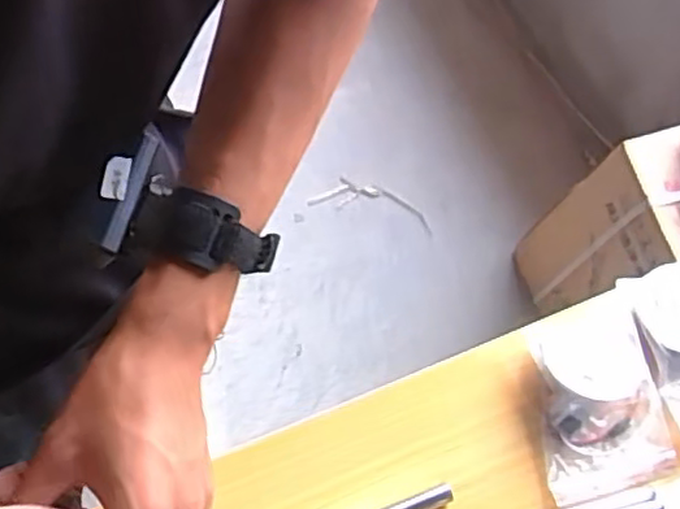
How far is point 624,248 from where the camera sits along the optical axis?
1.119 metres

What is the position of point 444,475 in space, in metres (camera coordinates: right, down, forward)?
(0.090, 0.198, 0.668)

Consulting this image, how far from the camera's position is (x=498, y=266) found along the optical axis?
4.689 ft

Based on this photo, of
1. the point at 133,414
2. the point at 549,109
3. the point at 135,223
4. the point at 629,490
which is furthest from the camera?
the point at 549,109

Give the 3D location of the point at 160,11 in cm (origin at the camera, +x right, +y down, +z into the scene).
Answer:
(-7.4, -9.8, 30.8)

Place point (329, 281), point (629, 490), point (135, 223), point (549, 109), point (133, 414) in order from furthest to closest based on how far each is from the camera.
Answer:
point (549, 109) → point (329, 281) → point (629, 490) → point (135, 223) → point (133, 414)

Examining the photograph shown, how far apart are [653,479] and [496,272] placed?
78.8cm

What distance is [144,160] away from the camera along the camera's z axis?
38.2cm

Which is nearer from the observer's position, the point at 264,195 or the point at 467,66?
the point at 264,195

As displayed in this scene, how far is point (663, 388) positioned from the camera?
0.685 metres

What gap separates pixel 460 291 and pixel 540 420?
2.446 feet

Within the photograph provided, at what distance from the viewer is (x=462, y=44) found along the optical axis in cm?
158.7

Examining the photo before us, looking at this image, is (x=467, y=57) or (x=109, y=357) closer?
(x=109, y=357)

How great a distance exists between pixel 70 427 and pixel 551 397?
0.452m

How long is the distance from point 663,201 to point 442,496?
638 mm

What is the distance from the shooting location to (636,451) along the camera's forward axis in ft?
2.183

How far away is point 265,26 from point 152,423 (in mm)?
200

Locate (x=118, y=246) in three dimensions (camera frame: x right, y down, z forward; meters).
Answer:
(-0.110, -0.003, 0.366)

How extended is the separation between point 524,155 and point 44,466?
130.2cm

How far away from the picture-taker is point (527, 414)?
2.252 ft

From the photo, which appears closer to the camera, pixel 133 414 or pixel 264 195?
pixel 133 414

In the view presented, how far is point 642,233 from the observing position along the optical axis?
3.520ft

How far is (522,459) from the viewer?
66.6 cm
